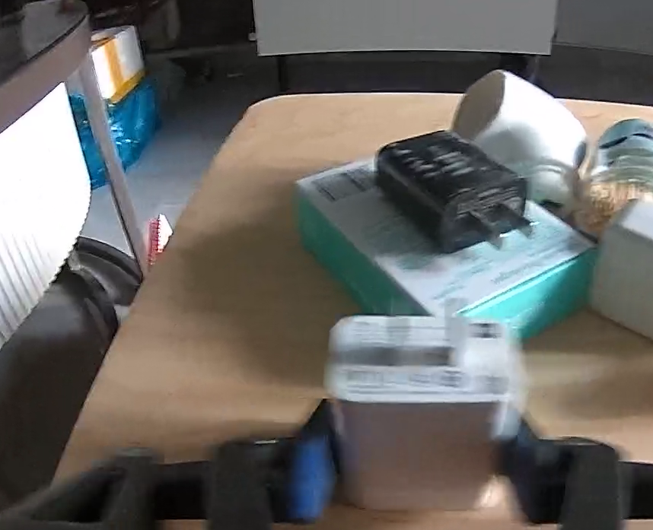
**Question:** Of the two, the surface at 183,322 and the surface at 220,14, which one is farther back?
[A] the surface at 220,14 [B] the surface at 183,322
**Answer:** A

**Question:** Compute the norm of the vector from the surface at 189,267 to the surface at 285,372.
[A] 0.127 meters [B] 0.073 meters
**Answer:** B

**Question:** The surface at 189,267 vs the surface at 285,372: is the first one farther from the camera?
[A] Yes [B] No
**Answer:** A

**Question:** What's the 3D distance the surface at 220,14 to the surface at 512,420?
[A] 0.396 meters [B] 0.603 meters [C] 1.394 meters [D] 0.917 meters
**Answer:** C

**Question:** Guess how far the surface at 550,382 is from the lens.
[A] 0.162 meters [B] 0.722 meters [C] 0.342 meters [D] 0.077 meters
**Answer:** A

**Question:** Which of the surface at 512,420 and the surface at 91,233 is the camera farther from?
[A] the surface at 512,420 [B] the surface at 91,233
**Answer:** B

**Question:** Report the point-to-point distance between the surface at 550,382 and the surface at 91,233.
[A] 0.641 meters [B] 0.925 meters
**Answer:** B

